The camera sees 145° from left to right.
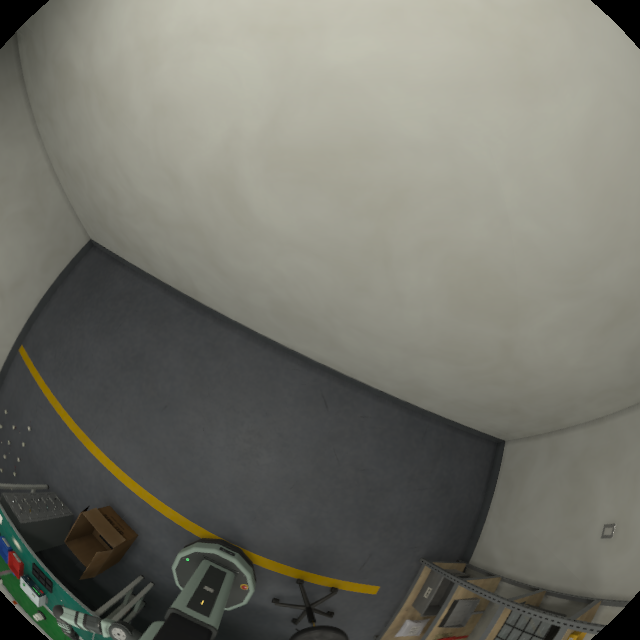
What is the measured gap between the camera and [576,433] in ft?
3.16

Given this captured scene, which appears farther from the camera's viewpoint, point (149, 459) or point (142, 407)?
point (142, 407)

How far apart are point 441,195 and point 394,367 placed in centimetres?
102.9

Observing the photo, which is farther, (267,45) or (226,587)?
(226,587)

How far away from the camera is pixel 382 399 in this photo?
1812mm

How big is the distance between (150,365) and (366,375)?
1607mm

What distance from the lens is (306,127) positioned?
20.53 inches

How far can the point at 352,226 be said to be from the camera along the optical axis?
0.74 meters

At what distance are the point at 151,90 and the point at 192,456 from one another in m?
1.98

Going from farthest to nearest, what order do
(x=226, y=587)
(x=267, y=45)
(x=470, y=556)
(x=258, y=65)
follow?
(x=470, y=556) > (x=226, y=587) > (x=258, y=65) > (x=267, y=45)

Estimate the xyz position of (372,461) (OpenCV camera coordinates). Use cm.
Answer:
(37.4, 100.7, 157.9)

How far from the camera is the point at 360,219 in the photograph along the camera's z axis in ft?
2.33

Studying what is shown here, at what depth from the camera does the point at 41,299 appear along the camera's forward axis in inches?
58.74

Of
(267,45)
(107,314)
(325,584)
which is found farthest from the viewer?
(107,314)

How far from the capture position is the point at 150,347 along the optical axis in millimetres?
1677

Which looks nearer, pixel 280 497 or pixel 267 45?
pixel 267 45

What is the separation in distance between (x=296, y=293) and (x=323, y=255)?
323mm

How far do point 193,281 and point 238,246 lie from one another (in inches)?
28.42

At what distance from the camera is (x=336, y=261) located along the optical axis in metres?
0.90

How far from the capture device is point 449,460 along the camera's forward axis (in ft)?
5.37

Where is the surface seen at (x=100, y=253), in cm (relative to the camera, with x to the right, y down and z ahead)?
(-242.7, -73.5, 197.9)

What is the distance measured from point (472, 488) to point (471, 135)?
2.37 meters

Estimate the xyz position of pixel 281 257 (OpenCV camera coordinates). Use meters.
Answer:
(-0.158, -0.257, 1.007)
